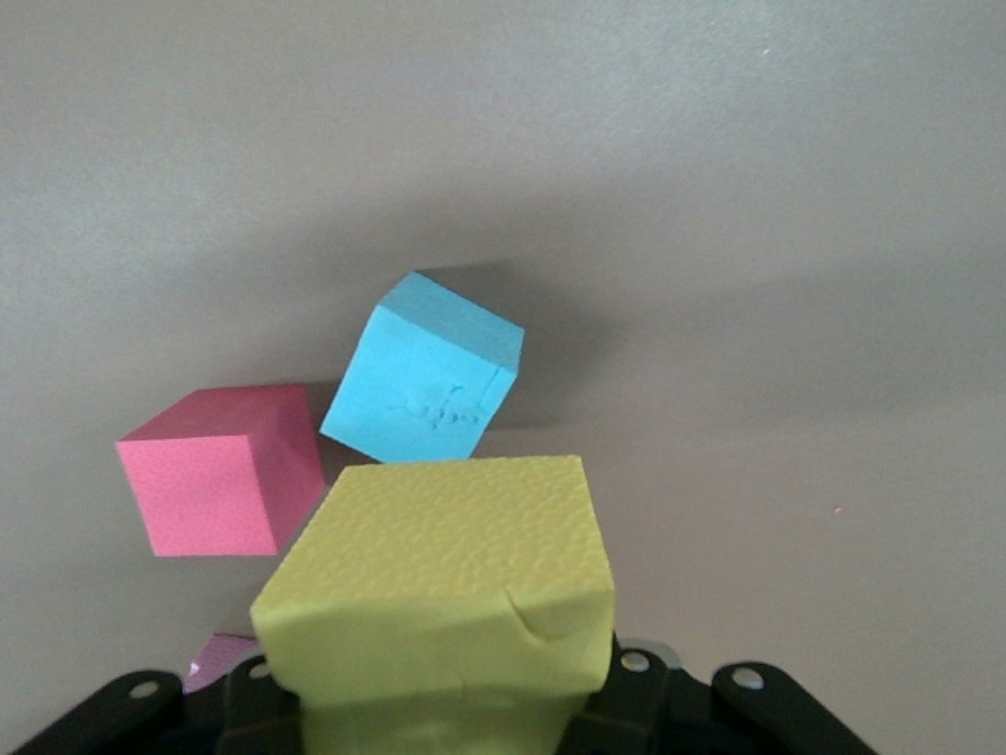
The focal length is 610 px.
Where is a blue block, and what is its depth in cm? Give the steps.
Pixel: (422, 370)
Edge pixels: (357, 346), (494, 415)
Size in pixels = √((494 - 357)² + (415 - 346)²) = 153 px
Actual size ≈ 5.9 cm
Depth = focal length × actual size / size in pixels = 610 × 5.9 / 153 = 23.5 cm
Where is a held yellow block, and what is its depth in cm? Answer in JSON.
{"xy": [448, 598], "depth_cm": 9.8}
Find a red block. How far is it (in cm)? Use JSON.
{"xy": [220, 469], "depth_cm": 25.5}
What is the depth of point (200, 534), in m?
0.269
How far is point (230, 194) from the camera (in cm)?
26.9
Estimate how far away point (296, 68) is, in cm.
24.7
